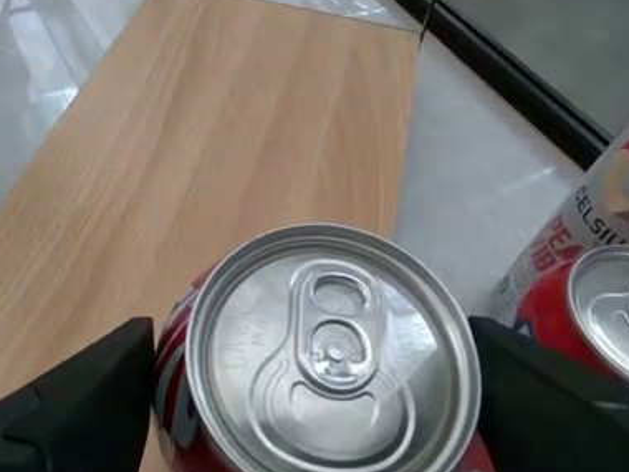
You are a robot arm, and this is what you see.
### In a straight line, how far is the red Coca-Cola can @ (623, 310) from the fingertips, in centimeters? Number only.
11.8

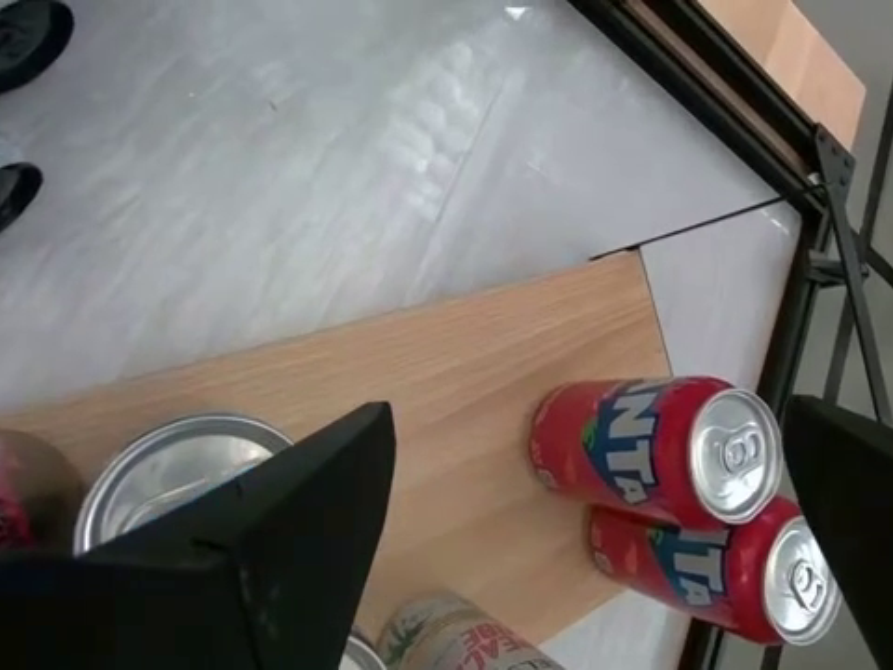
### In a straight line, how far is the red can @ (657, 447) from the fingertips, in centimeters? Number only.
14.3

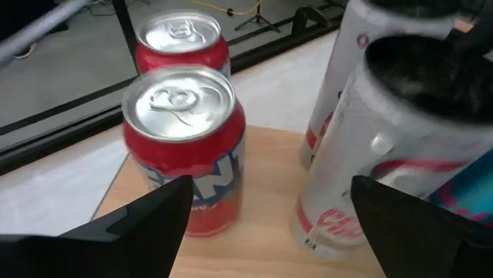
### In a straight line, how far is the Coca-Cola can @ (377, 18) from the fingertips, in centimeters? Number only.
10.3

